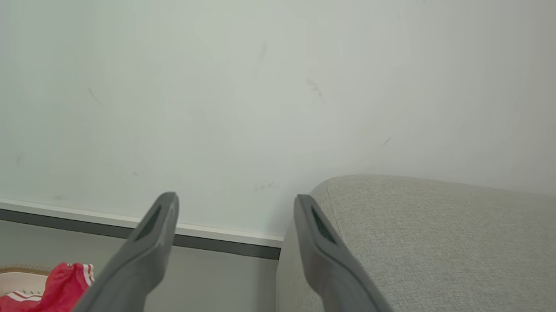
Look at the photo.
<question>i need the depth for the point at (x=208, y=197)
Give it in mm.</question>
<answer>Around 662 mm</answer>
<question>The point at (x=38, y=25) vs the point at (x=555, y=120): is the first one nearer the camera? Reply YES or NO.</question>
<answer>YES</answer>
<question>i need the depth for the point at (x=8, y=111)
Give it in mm.</question>
<answer>Around 556 mm</answer>
<question>If I'm looking through this camera, how far away is the point at (x=353, y=19)? Give it in mm.</question>
<answer>Around 517 mm</answer>
